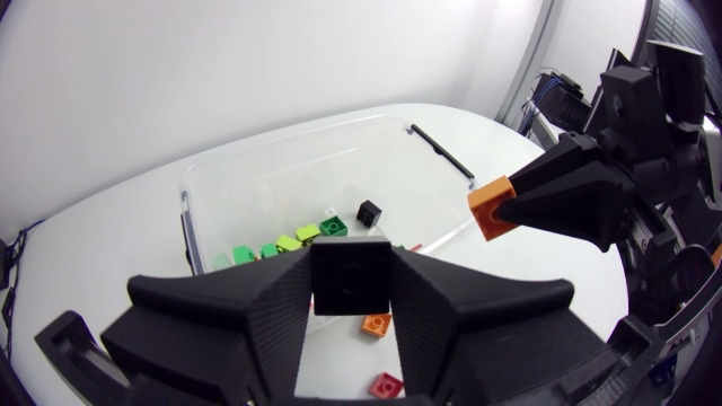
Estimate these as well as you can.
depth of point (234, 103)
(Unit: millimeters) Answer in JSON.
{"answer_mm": 478}
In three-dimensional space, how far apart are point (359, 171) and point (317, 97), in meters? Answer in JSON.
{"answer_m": 0.315}
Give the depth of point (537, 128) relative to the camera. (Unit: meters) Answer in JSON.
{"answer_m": 1.057}
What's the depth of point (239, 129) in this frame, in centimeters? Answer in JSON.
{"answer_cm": 53.1}
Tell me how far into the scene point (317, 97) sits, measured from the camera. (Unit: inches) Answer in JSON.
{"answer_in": 23.5}
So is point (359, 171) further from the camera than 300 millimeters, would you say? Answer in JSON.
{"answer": true}
